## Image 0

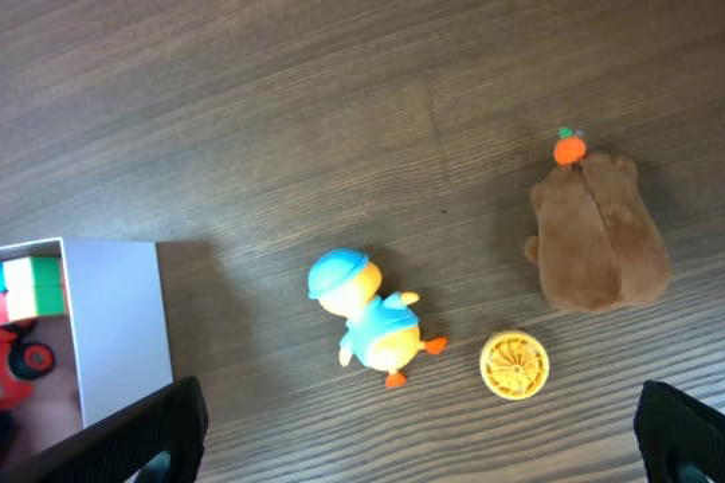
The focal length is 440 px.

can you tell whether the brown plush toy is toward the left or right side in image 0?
Right
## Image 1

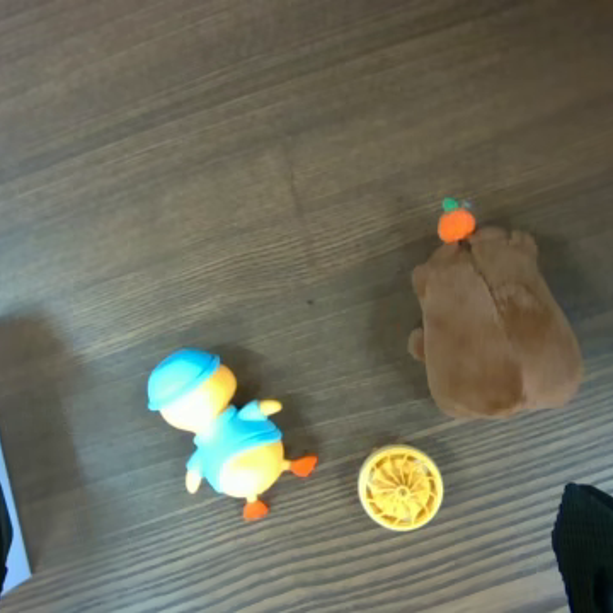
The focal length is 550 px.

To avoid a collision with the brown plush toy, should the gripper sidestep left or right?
Left
